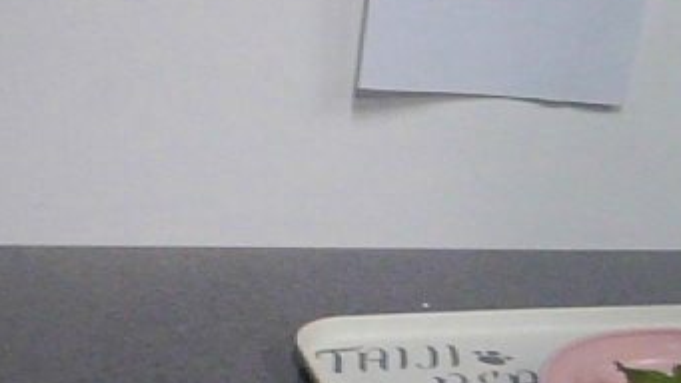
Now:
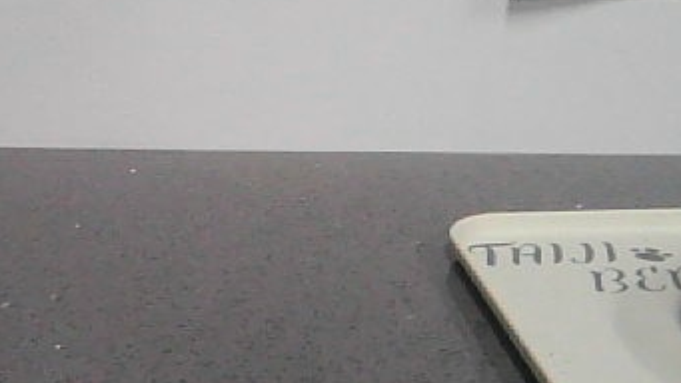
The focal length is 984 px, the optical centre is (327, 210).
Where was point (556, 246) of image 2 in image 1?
[402, 350]
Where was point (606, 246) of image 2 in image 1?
[450, 349]
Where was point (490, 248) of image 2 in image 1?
[337, 353]
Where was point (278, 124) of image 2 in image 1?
[124, 219]
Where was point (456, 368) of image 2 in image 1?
out of view
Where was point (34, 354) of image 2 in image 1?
out of view
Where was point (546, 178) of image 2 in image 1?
[393, 275]
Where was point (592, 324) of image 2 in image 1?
out of view
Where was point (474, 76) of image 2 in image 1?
[322, 172]
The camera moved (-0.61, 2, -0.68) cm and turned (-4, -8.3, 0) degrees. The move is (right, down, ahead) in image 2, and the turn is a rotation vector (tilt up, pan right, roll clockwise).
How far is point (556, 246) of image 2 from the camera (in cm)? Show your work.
Match in image 1: (402, 350)
Lens distortion: small
Without the rotation = (402, 350) rotated by (4, 8.3, 0) degrees = (547, 283)
Shift in y = 283 - 246 = 37 px
Pixels from centre = 283 - 210 = 73 px
Depth = (focal length × move down - pixels from centre × move ahead) / shift = (984 × 2 - 73 × (-0.68)) / 37 = (1968 - (-49.64)) / 37 = 2017.64 / 37 = 54.5 cm
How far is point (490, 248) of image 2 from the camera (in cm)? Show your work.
Match in image 1: (337, 353)
Lens distortion: small
Without the rotation = (337, 353) rotated by (4, 8.3, 0) degrees = (480, 285)
Shift in y = 285 - 248 = 37 px
Pixels from centre = 285 - 210 = 75 px
Depth = (focal length × move down - pixels from centre × move ahead) / shift = (984 × 2 - 75 × (-0.68)) / 37 = (1968 - (-51)) / 37 = 2019 / 37 = 54.6 cm
